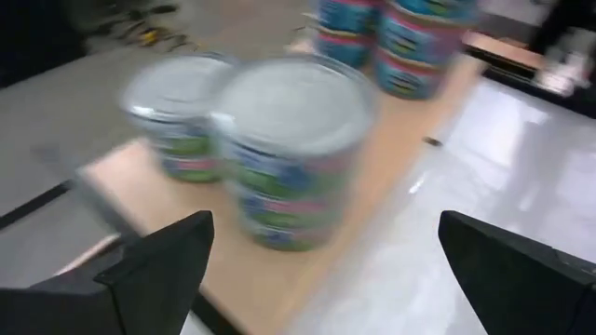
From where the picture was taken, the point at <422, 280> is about 34 cm away.
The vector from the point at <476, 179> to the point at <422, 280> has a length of 19 cm.
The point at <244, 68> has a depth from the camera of 17 cm.
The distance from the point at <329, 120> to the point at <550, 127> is 56 cm.
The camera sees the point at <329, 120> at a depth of 14 cm.
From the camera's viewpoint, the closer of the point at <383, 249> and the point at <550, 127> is the point at <383, 249>.
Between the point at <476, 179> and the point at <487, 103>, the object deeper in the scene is the point at <487, 103>.
